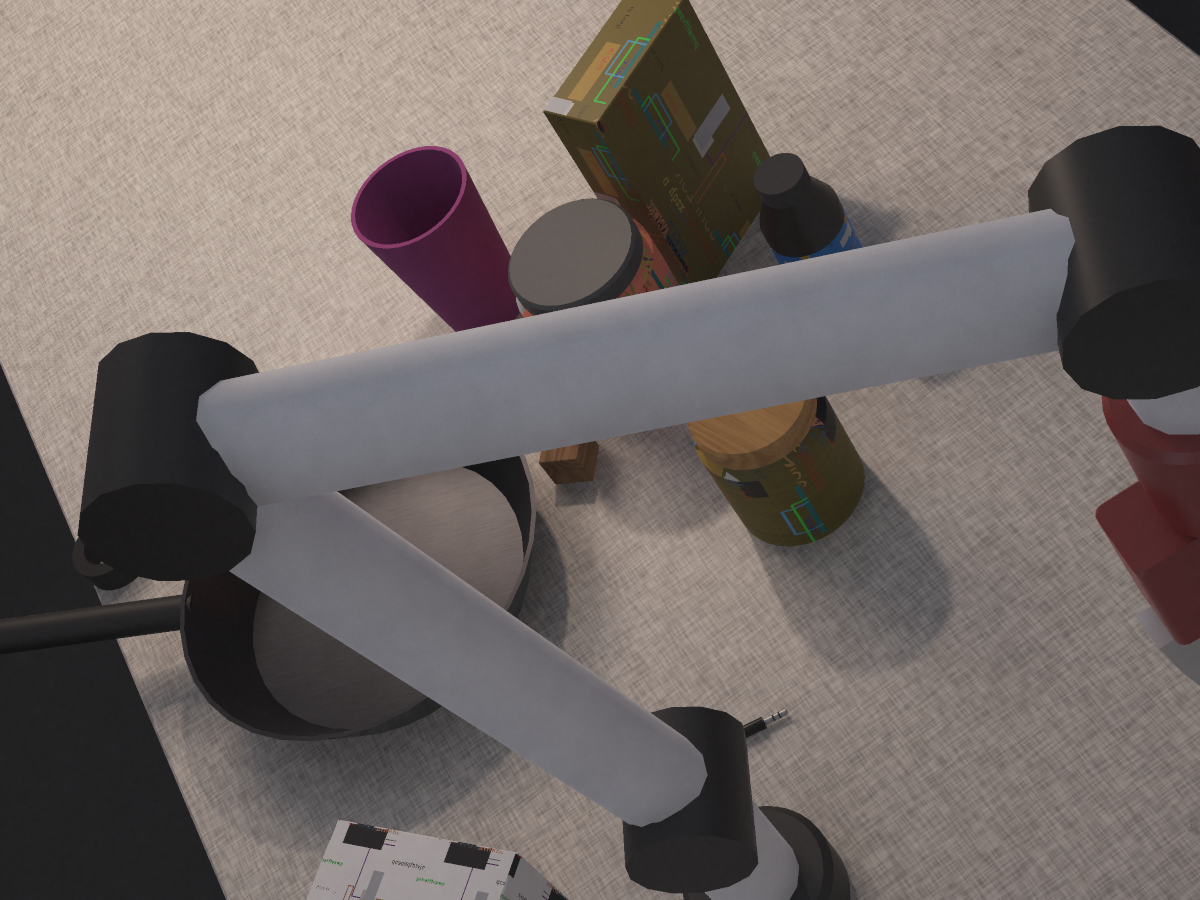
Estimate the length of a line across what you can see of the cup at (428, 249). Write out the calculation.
Actual size ≈ 7.0 cm
Opposite edges: (391, 269), (491, 218)
Size in the image = √((491 - 391)² + (269 - 218)²) = 112 px
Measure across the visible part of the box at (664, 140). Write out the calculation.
Actual size ≈ 11.0 cm
Opposite edges: (591, 187), (738, 95)
Size in the image = √((738 - 591)² + (187 - 95)²) = 173 px
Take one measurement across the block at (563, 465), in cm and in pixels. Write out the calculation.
Actual size ≈ 3.2 cm
Opposite edges: (545, 469), (596, 460)
Size in the image = √((596 - 545)² + (469 - 460)²) = 52 px
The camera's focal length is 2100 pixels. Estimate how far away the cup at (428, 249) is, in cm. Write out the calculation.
Distance = focal length × actual size / size in the image = 2100 × 7.0 / 112 = 131.2 cm
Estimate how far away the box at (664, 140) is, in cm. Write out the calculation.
Distance = focal length × actual size / size in the image = 2100 × 11.0 / 173 = 133.5 cm
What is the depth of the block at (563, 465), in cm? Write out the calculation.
Distance = focal length × actual size / size in the image = 2100 × 3.2 / 52 = 129.2 cm
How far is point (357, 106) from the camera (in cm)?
155.7
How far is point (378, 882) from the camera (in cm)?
107.2
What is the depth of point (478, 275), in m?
1.32
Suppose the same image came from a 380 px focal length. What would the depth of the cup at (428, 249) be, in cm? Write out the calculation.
Distance = focal length × actual size / size in the image = 380 × 7.0 / 112 = 23.8 cm
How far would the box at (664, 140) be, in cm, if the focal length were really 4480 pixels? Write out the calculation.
Distance = focal length × actual size / size in the image = 4480 × 11.0 / 173 = 284.9 cm
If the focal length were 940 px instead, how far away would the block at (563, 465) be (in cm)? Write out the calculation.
Distance = focal length × actual size / size in the image = 940 × 3.2 / 52 = 57.8 cm
